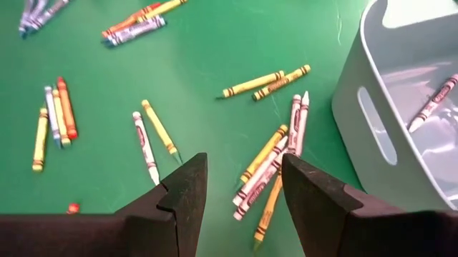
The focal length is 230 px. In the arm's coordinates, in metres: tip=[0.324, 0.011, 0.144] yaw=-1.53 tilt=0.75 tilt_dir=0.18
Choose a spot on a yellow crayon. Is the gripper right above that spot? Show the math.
Yellow crayon: pixel (303, 71)
Spot straight below the gripper: (256, 195)
Gap right in the image ≈ 0.063 m
Gap up in the image ≈ 0.146 m
Image right, in the arm's axes = (cos(yaw), sin(yaw)) = (cos(-1.53), sin(-1.53)) = (0.041, -0.999)
Image up, in the arm's axes = (-sin(yaw), cos(yaw)) = (0.999, 0.041)
Move = gap right * image right + gap up * image up = 0.063 * (0.041, -0.999) + 0.146 * (0.999, 0.041) = (0.148, -0.057) m
Goal = tip + move = (0.324, 0.011) + (0.148, -0.057) = (0.472, -0.046) m
Length of the move = sqrt(0.148^2 + (-0.057)^2) = 0.159 m
Lined up (within 0.02 m)? 0.159 >= 0.02, so no
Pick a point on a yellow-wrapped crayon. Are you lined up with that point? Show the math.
Yellow-wrapped crayon: pixel (41, 129)
Spot straight below the gripper: (256, 195)
Gap right in the image ≈ -0.256 m
Gap up in the image ≈ 0.078 m
Image right, in the arm's axes = (cos(yaw), sin(yaw)) = (cos(-1.53), sin(-1.53)) = (0.041, -0.999)
Image up, in the arm's axes = (-sin(yaw), cos(yaw)) = (0.999, 0.041)
Move = gap right * image right + gap up * image up = -0.256 * (0.041, -0.999) + 0.078 * (0.999, 0.041) = (0.067, 0.259) m
Goal = tip + move = (0.324, 0.011) + (0.067, 0.259) = (0.391, 0.270) m
Length of the move = sqrt(0.067^2 + 0.259^2) = 0.268 m
Lined up (within 0.02 m)? 0.268 >= 0.02, so no
